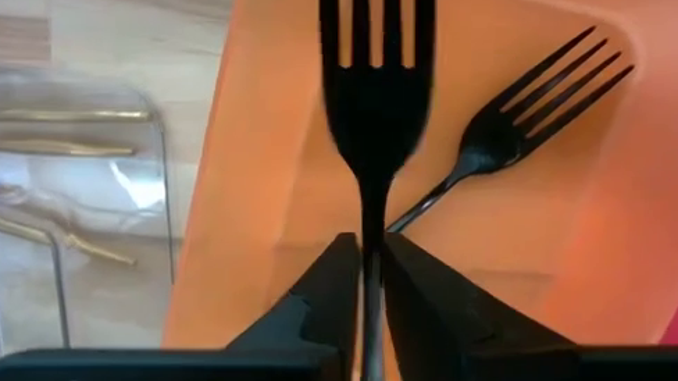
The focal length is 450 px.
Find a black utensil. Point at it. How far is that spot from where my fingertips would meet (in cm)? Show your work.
Where the fingertips would meet: pixel (379, 254), depth ≈ 10.9 cm
Black utensil: pixel (502, 138), depth ≈ 16.4 cm
Ahead = object depth − fingertip depth = 16.4 − 10.9 = 5.5 cm
Right of the fingertips ≈ 5.0 cm
Down from the fingertips ≈ -3.3 cm
Distance = √(ahead² + right² + down²) = √(5.5² + 5.0² + (-3.3)²) = 8.1 cm
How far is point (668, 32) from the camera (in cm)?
14.3
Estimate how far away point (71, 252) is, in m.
0.23
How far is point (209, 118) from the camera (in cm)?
19.9
